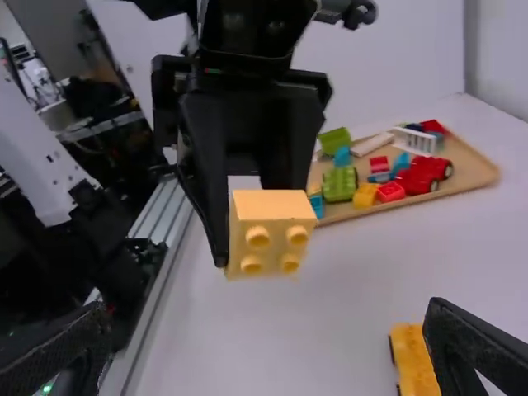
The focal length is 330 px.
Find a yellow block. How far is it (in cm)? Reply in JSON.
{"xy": [272, 216], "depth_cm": 12.3}
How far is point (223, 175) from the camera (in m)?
0.146
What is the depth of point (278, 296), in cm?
43.5
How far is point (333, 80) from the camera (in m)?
0.781
